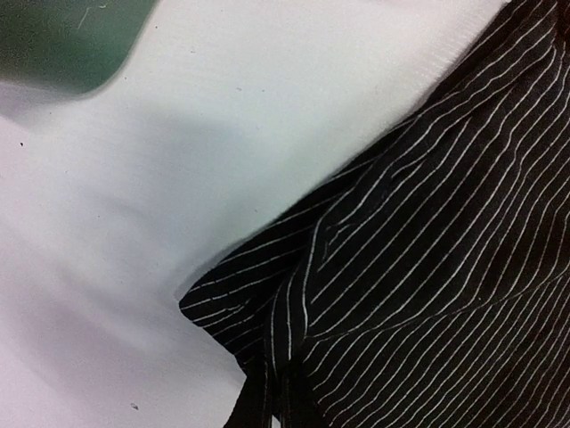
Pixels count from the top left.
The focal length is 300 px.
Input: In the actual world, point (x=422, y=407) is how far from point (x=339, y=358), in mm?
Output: Straight line: 45 mm.
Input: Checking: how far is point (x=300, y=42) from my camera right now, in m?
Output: I'd estimate 0.09 m.
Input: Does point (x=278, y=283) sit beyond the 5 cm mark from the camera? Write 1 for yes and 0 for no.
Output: 1
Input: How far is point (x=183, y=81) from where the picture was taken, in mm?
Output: Close to 99 mm.
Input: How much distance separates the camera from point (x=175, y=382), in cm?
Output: 11 cm or so.
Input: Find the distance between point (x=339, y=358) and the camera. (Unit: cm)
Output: Looks like 10 cm.
